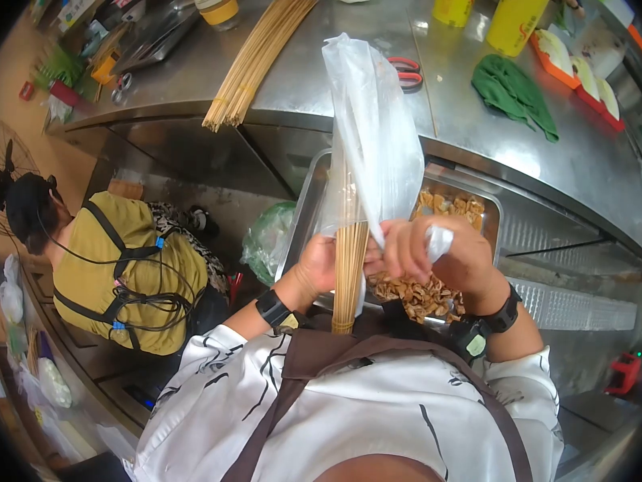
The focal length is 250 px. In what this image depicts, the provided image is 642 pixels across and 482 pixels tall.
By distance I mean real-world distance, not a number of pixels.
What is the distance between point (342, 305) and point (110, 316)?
1.820 feet

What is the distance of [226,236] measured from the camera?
121.2 centimetres

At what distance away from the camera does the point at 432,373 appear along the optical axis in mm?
182

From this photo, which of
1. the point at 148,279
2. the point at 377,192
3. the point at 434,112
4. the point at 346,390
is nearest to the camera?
the point at 346,390

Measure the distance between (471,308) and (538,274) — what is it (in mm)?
1278

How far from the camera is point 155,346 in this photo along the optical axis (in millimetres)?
531

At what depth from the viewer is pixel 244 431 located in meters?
0.14

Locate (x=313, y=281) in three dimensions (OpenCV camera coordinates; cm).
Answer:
(-1.1, 5.6, 34.1)

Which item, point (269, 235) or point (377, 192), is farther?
point (269, 235)

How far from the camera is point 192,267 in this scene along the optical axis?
622 millimetres

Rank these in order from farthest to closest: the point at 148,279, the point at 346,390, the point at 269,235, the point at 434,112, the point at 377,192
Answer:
the point at 269,235, the point at 148,279, the point at 434,112, the point at 377,192, the point at 346,390

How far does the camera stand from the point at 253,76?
1.085 feet

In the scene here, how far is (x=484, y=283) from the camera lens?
19.0cm

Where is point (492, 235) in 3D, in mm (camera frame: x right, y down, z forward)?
(329, -7, 392)

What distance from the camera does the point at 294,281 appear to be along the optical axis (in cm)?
34.4

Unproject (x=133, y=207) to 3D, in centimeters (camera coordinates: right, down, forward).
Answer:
(-52.3, -8.8, 53.8)

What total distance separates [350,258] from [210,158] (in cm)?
108.0

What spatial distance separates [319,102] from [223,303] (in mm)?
635

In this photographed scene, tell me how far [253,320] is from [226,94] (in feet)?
1.15

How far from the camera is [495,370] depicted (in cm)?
23.2

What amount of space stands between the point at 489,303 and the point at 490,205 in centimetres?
28.9
